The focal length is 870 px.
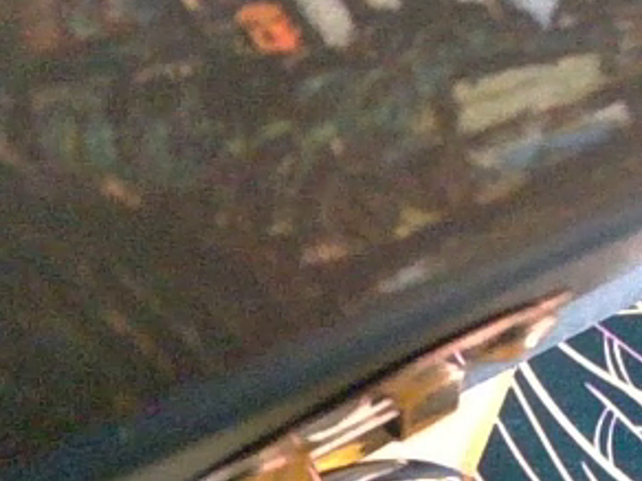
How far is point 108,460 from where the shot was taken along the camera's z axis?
49 mm

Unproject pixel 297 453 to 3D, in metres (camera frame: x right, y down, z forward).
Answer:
(-0.002, 0.016, 0.065)

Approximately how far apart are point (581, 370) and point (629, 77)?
618 mm

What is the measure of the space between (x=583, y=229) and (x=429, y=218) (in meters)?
0.012

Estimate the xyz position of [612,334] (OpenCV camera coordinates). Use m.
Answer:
(0.216, 0.071, 0.643)

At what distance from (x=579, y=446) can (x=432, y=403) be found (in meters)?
0.625

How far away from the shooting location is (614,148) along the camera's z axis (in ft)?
0.207

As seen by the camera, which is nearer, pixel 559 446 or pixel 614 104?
pixel 614 104

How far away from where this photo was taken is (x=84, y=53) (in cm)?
5.5

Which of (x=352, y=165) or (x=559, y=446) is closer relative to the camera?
(x=352, y=165)

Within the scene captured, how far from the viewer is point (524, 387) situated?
664 millimetres

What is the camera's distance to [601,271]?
2.62 inches

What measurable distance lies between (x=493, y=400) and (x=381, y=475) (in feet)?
2.043

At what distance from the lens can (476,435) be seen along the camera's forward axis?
0.675 metres

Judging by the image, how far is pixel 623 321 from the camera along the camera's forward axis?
641 mm

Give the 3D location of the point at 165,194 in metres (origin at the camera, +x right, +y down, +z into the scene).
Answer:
(-0.010, -0.003, 0.054)

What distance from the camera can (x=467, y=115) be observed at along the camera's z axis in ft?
0.200

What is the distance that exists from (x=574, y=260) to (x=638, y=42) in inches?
0.72

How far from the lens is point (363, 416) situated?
0.209ft
